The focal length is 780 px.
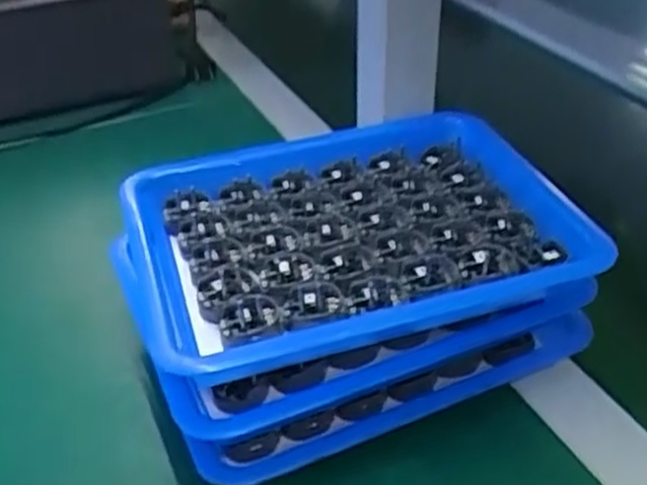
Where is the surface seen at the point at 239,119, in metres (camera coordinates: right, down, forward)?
(-0.078, -0.114, 0.731)

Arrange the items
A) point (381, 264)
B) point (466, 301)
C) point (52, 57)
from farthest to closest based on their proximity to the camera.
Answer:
point (52, 57) > point (381, 264) > point (466, 301)

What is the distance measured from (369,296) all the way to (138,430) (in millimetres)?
156

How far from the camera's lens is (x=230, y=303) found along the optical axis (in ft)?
1.189

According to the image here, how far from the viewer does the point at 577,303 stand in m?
0.372

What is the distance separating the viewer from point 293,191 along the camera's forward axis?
0.442m

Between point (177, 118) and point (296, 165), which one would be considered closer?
point (296, 165)

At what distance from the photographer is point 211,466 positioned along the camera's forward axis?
13.17 inches

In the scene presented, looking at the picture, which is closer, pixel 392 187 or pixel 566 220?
pixel 566 220

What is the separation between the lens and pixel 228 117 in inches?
28.77

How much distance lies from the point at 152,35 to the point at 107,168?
0.225m

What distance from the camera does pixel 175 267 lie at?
16.53 inches

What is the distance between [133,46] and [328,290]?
22.36 inches

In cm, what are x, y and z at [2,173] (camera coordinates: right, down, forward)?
(-26.5, -5.7, 65.8)

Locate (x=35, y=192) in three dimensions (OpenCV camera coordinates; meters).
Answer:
(-0.226, -0.039, 0.627)

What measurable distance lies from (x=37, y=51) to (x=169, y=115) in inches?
12.86

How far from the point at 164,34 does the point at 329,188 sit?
452 millimetres

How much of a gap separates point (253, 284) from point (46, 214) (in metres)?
0.296

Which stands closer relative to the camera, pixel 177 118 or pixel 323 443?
pixel 323 443

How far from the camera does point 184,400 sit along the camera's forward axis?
0.320 meters

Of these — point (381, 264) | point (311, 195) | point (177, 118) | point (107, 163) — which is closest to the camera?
point (381, 264)

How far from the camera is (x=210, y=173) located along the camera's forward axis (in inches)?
17.64

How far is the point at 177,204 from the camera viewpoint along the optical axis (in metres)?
0.437
